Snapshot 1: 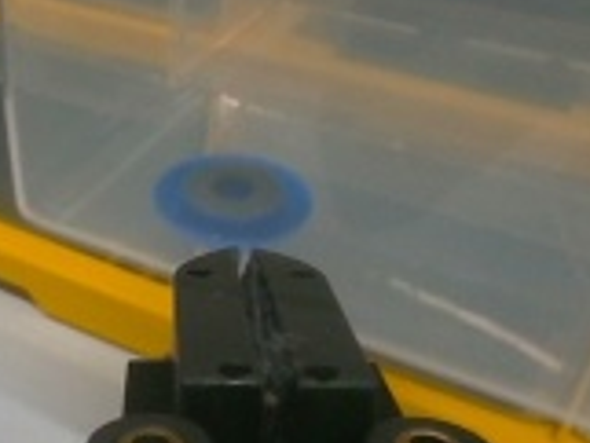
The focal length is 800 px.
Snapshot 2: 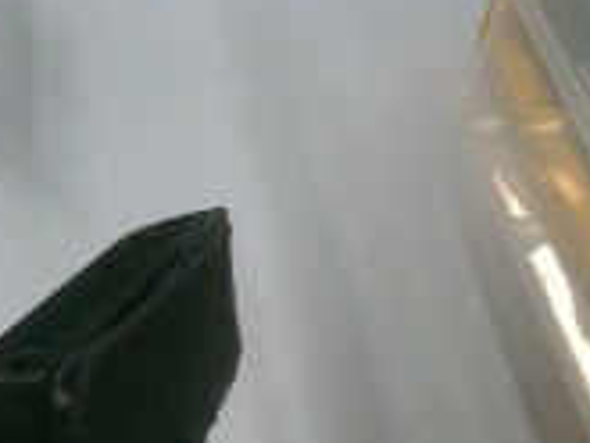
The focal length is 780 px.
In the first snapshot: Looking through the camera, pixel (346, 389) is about 0.083 m away.
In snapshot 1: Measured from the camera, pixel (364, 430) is 0.083 m away.
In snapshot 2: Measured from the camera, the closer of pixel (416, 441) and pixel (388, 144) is pixel (416, 441).
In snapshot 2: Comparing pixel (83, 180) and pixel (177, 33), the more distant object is pixel (177, 33).
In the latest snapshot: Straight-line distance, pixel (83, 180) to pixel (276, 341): 0.101 m.
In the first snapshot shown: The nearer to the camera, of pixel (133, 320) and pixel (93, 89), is pixel (93, 89).
